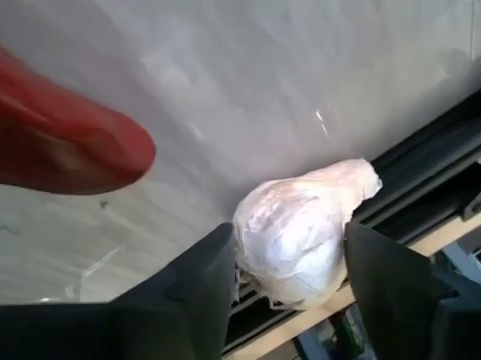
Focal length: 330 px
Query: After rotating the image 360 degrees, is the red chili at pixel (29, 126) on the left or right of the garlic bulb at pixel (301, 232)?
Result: left
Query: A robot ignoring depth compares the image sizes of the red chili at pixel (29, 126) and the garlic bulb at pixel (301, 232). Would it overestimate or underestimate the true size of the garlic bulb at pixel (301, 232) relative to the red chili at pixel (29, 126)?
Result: underestimate
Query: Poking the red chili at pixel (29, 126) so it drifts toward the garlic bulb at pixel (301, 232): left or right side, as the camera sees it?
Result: left
